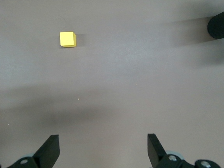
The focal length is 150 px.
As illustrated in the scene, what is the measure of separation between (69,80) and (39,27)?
0.798ft

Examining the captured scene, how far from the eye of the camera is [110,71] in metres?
0.614

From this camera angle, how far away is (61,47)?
601 millimetres

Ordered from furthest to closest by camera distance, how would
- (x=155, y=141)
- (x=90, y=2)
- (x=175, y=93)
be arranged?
(x=175, y=93) > (x=90, y=2) > (x=155, y=141)

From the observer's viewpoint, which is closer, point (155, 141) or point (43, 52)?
point (155, 141)

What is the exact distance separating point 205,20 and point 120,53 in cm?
36.9

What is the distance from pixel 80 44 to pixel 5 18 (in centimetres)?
30.9

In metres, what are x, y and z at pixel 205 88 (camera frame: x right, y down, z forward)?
(0.394, 0.020, 0.627)

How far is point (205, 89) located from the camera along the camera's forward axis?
62.7 cm

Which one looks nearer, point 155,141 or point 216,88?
point 155,141

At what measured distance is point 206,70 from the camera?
61.9 centimetres

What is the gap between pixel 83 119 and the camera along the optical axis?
633 mm

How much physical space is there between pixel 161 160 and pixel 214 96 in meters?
0.659

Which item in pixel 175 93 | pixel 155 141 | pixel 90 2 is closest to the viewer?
pixel 155 141

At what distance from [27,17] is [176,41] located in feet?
1.971

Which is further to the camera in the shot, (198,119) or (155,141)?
(198,119)

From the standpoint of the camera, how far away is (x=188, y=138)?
64.9 centimetres

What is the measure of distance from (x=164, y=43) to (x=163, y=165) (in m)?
0.581

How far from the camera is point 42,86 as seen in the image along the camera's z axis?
0.616 m

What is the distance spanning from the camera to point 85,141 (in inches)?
25.33

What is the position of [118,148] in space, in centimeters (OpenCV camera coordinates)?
(2.9, 27.9, 64.9)

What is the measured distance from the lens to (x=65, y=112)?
62.9cm

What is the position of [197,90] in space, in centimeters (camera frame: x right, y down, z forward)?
(35.9, 2.5, 62.7)
